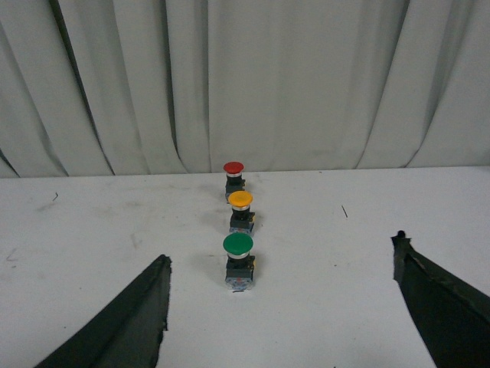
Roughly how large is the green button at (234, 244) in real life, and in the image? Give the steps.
Real size ≈ 3.8 cm
Endpoints: (223, 244), (253, 244)
Apparent size = 253 - 223 = 30 px
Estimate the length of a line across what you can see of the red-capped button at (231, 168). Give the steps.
Real size ≈ 3.6 cm
Endpoints: (223, 168), (243, 168)
Apparent size = 243 - 223 = 20 px
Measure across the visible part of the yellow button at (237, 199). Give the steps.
Real size ≈ 3.8 cm
Endpoints: (228, 199), (252, 199)
Apparent size = 252 - 228 = 24 px
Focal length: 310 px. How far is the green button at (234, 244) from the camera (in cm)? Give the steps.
Depth = focal length × real size / apparent size = 310 × 3.8 / 30 = 39.3 cm
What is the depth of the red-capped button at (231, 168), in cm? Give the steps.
Depth = focal length × real size / apparent size = 310 × 3.6 / 20 = 55.8 cm
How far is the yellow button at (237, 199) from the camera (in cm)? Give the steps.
Depth = focal length × real size / apparent size = 310 × 3.8 / 24 = 49.1 cm
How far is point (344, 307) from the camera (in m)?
0.389
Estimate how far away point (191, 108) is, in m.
0.603
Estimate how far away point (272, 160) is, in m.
0.691
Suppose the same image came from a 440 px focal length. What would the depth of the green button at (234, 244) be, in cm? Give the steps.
Depth = focal length × real size / apparent size = 440 × 3.8 / 30 = 55.7 cm
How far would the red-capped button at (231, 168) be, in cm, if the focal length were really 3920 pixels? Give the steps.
Depth = focal length × real size / apparent size = 3920 × 3.6 / 20 = 705.6 cm
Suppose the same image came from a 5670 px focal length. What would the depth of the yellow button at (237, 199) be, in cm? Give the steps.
Depth = focal length × real size / apparent size = 5670 × 3.8 / 24 = 897.8 cm
